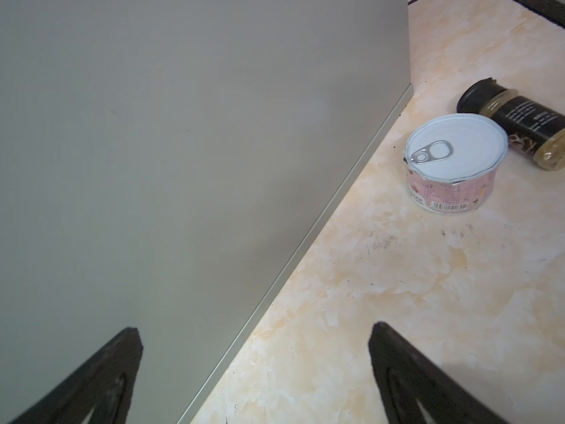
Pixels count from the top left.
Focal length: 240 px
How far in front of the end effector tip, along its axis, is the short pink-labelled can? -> 0.15 metres
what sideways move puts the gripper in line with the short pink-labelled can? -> Right: 0.19 metres
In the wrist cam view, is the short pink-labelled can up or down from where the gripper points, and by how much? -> Up: 0.03 metres
